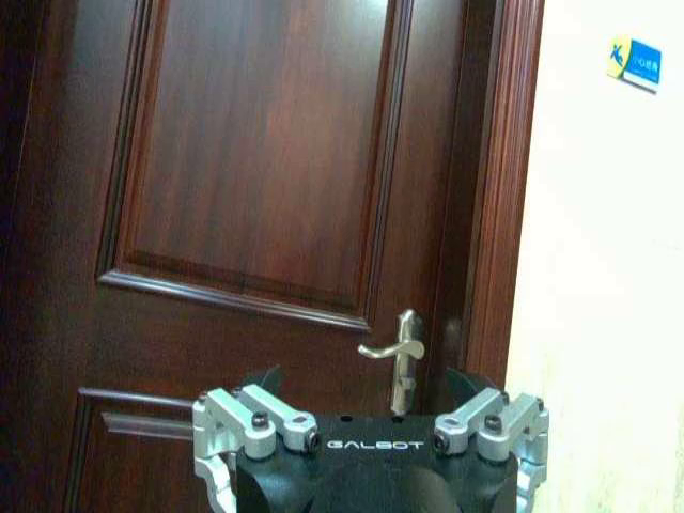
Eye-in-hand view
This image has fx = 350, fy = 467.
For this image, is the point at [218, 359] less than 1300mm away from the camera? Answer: yes
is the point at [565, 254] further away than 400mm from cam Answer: yes
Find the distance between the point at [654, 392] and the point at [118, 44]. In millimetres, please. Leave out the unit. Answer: 1013
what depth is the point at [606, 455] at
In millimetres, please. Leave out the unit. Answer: 605
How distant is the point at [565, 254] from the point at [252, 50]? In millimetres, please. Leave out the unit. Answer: 592
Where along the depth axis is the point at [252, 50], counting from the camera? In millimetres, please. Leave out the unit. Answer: 579
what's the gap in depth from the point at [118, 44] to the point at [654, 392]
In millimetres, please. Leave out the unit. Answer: 91
